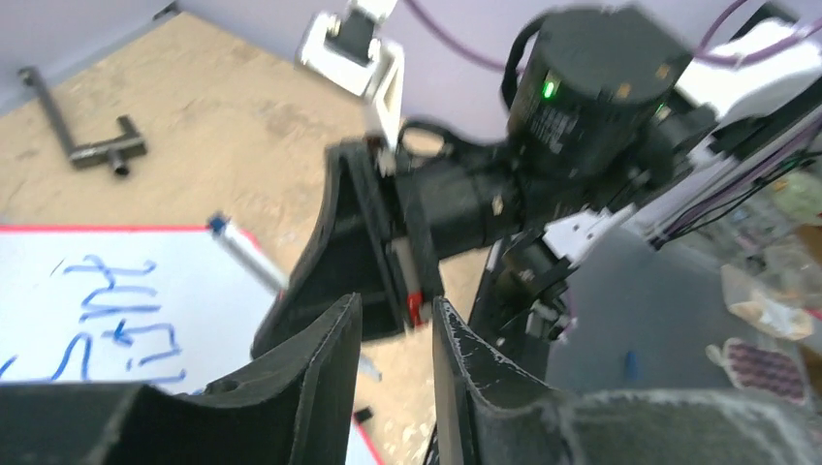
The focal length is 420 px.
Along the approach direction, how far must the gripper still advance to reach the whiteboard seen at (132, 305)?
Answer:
approx. 11.8 centimeters
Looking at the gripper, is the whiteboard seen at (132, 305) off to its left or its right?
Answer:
left
